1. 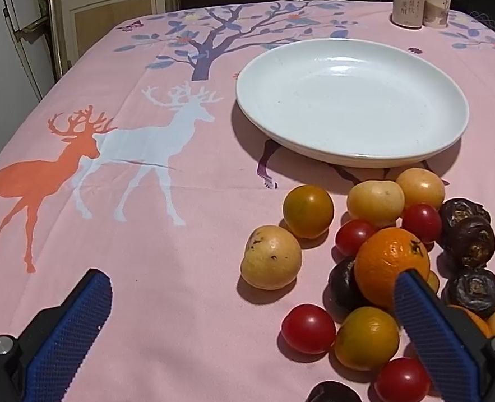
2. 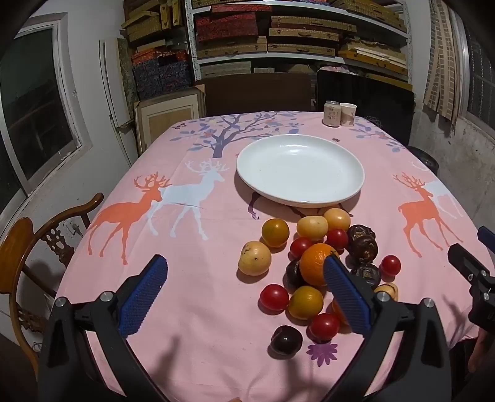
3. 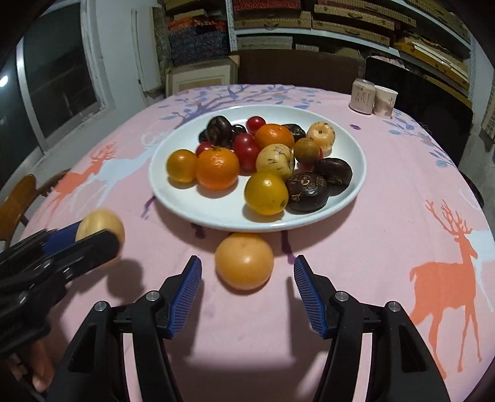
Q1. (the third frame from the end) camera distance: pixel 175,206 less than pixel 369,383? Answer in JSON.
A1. {"answer": false}

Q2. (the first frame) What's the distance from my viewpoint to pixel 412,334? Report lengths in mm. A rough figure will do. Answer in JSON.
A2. {"answer_mm": 93}

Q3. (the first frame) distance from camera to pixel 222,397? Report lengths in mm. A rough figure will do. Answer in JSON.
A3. {"answer_mm": 175}

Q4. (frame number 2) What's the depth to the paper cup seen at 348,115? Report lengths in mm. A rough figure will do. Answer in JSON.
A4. {"answer_mm": 569}

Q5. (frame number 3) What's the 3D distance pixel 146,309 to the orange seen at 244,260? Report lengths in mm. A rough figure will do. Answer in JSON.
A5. {"answer_mm": 72}

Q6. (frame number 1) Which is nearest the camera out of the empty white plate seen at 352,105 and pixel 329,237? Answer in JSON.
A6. {"answer": "pixel 329,237"}

